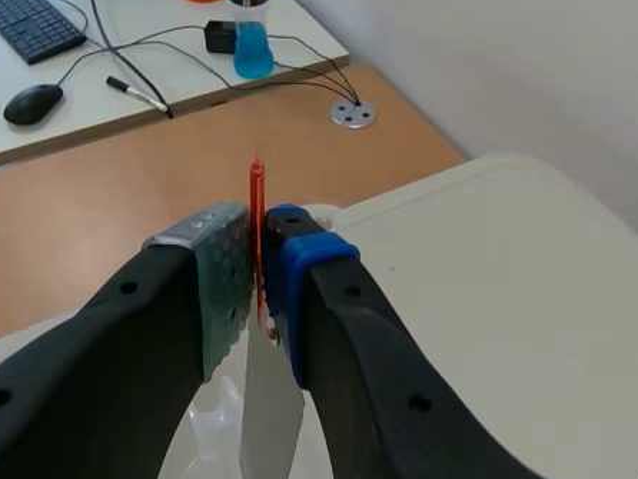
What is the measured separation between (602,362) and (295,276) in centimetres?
36.8

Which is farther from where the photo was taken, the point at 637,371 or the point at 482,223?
the point at 482,223

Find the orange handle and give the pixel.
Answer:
(258, 186)

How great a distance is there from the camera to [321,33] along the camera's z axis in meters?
1.04

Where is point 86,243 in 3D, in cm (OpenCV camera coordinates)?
(-30.3, 0.5, 72.5)

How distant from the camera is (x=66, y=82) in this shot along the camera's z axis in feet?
3.03

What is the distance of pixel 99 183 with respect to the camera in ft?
2.61

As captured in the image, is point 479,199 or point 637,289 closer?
point 637,289

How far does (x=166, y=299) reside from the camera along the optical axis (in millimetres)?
92

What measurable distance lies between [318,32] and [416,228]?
696mm

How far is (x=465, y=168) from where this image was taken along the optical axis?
1.689ft

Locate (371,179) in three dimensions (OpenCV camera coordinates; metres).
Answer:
(0.076, -0.088, 0.819)

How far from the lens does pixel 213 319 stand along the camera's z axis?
11.2cm

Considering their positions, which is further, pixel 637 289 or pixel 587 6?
pixel 587 6

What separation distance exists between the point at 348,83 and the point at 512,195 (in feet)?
1.75

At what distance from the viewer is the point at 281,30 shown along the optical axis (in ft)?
3.41

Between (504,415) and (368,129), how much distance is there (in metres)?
0.59

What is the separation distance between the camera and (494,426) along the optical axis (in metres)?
0.37
